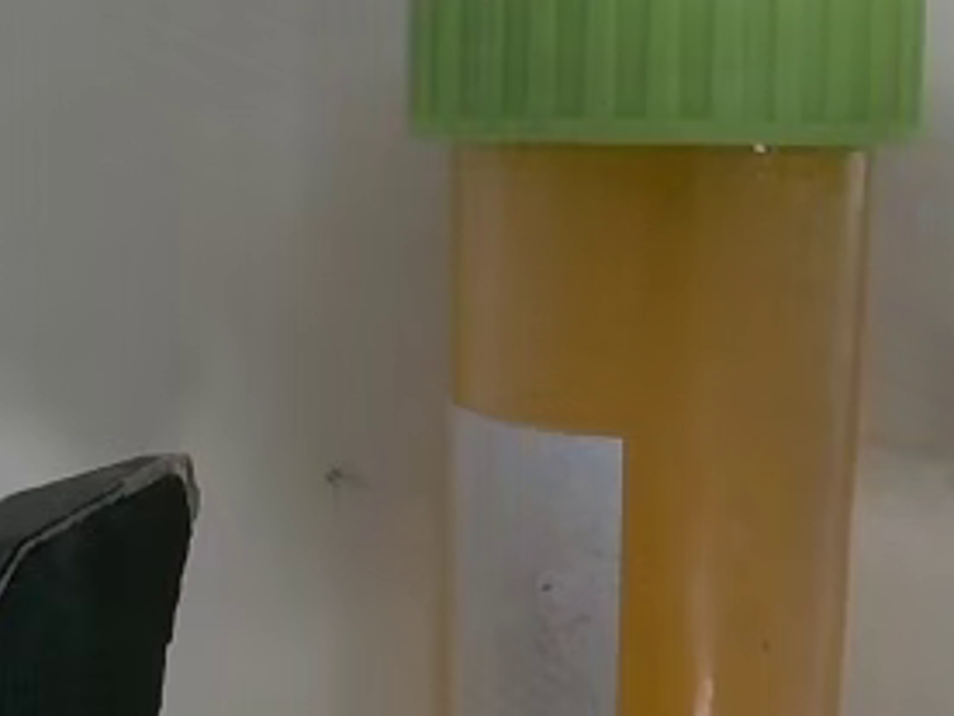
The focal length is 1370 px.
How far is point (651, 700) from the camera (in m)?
0.09
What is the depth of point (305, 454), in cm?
11.2
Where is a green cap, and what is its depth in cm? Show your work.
Pixel: (575, 36)
Endpoints: (412, 37), (920, 43)
Size in pixels = sqrt((920 - 412)**2 + (43 - 37)**2) = 508 px
Real size ~ 3.4 cm
Distance from the camera = focal length * real size / size in pixels = 1370 * 3.4 / 508 = 9.2 cm
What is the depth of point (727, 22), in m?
0.08
